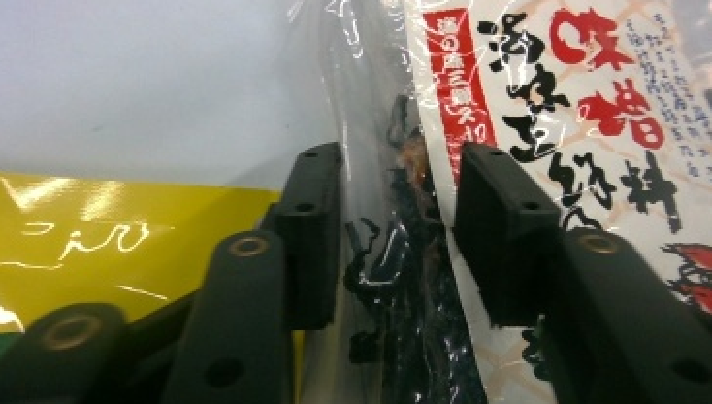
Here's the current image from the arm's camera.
Input: depth of the point at (699, 158)
Spell it out.
Output: Twelve centimetres
Input: The point at (668, 307) is how far from the camera? Spell it out.
Output: Six centimetres
Input: Estimate the camera's range to the point at (260, 199). Spell it out.
Output: Nine centimetres
